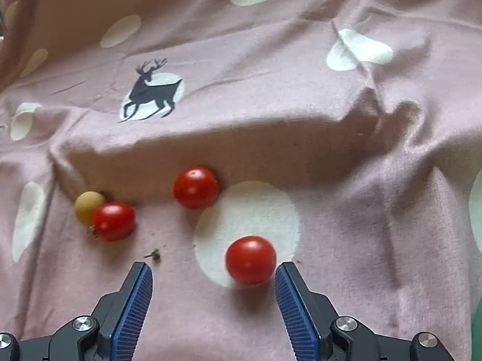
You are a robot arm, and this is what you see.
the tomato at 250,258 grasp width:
2.7 cm.
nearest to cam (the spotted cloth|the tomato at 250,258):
The tomato.
